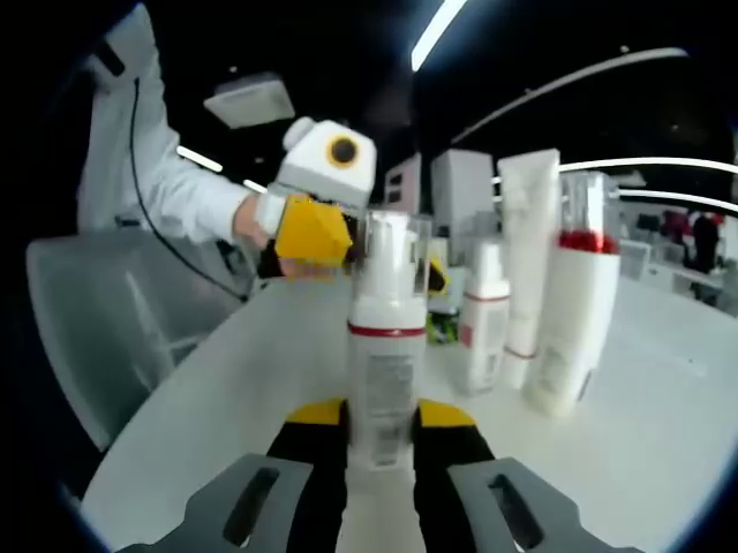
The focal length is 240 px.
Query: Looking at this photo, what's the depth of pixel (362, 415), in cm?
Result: 8.5
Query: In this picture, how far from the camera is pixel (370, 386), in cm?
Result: 8.3
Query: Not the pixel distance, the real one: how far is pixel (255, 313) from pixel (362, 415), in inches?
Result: 14.6
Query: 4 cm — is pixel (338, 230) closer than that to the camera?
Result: No
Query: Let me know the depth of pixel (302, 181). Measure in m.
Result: 0.166
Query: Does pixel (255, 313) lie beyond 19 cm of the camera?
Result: Yes
